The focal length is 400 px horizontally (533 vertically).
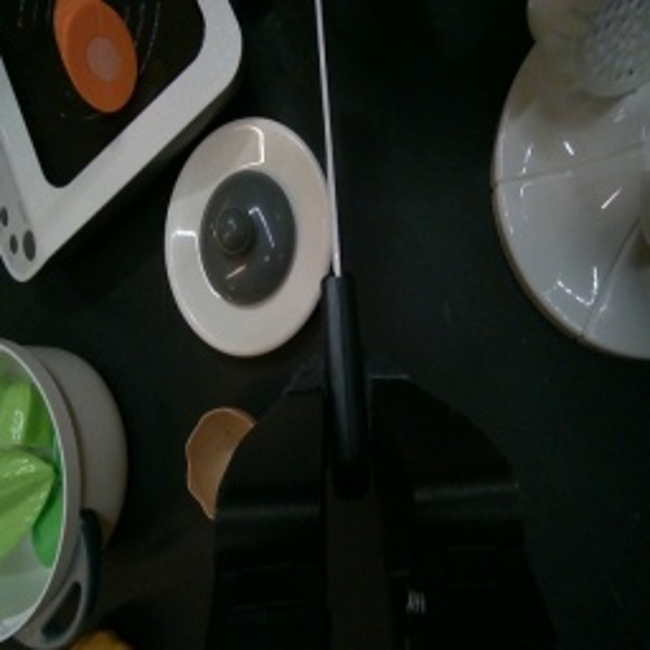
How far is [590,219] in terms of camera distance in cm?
16.1

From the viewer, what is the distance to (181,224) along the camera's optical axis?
20.3 centimetres

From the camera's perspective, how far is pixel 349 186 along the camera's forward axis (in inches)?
7.66

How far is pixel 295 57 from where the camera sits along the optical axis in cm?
20.6

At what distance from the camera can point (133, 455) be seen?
0.217 meters

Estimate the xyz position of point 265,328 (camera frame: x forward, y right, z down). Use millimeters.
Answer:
(191, -29, 2)

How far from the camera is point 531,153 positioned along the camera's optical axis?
0.553ft

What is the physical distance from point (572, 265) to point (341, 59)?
12.9 cm

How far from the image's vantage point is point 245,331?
0.193 metres

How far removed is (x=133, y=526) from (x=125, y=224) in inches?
4.94

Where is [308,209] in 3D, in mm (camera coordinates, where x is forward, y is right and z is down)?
(188, -9, -40)

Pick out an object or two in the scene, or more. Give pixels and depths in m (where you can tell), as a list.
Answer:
- dark lid (250, 224)
- carrot (97, 52)
- white dish (590, 194): 0.161 m
- white kitchen scale (118, 181)

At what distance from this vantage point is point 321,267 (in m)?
0.185

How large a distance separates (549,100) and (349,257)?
0.098m
